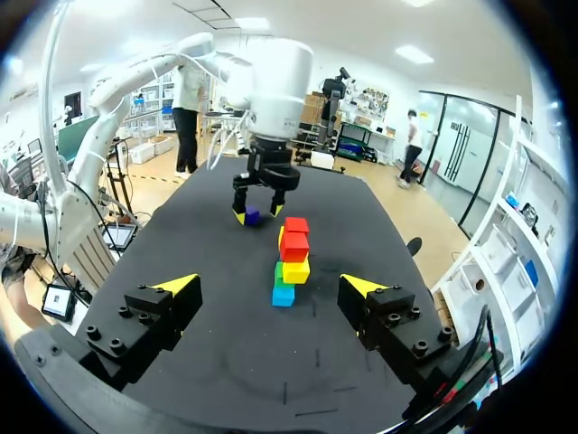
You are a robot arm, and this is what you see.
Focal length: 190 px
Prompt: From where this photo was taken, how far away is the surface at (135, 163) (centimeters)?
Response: 239 centimeters, roughly.

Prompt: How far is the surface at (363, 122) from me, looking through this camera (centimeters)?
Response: The camera is 400 centimeters from the surface at (363, 122).

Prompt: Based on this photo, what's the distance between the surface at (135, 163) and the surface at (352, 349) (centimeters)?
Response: 336 centimeters or so.

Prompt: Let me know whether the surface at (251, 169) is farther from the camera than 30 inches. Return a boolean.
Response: False

